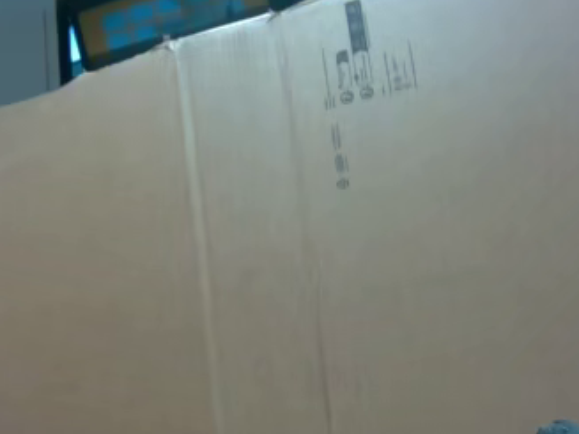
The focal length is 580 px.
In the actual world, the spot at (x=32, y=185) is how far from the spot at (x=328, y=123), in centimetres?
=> 45.1 cm
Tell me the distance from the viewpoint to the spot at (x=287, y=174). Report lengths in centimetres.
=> 70.0 cm
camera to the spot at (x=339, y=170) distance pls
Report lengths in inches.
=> 26.7 in
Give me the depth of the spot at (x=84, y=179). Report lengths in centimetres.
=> 79.9 cm
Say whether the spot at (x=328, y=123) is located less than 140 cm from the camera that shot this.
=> yes
